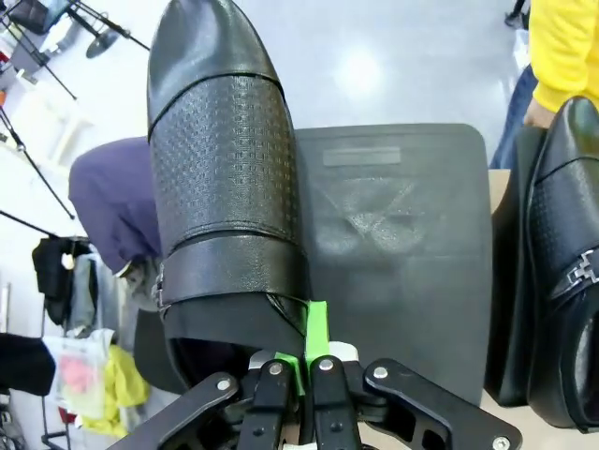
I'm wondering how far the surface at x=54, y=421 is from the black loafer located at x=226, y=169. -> 194.5 centimeters.
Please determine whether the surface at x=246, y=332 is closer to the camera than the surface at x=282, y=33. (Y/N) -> Y.
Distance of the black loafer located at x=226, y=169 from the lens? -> 13.1 centimeters.
